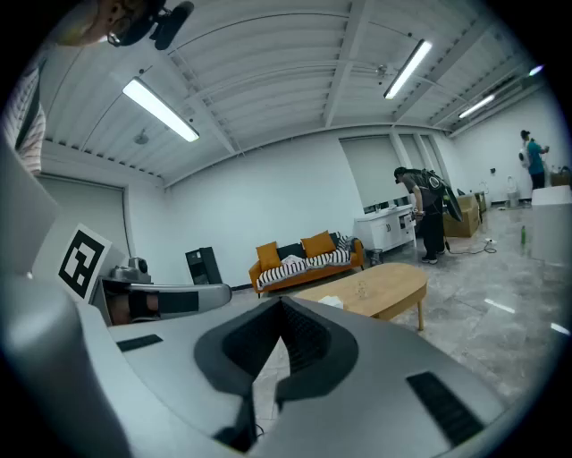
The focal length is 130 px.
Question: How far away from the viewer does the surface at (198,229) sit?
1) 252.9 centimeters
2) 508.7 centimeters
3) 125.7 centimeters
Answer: 1) 252.9 centimeters

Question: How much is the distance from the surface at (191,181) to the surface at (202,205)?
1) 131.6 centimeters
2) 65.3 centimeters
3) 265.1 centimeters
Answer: 2) 65.3 centimeters

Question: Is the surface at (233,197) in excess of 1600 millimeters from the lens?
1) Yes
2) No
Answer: 1) Yes

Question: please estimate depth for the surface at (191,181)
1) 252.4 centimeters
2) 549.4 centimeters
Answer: 1) 252.4 centimeters

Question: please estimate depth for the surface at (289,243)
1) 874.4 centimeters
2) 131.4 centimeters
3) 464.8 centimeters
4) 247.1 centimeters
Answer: 4) 247.1 centimeters

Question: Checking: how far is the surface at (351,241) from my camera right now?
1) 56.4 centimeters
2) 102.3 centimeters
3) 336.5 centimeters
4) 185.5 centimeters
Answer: 4) 185.5 centimeters

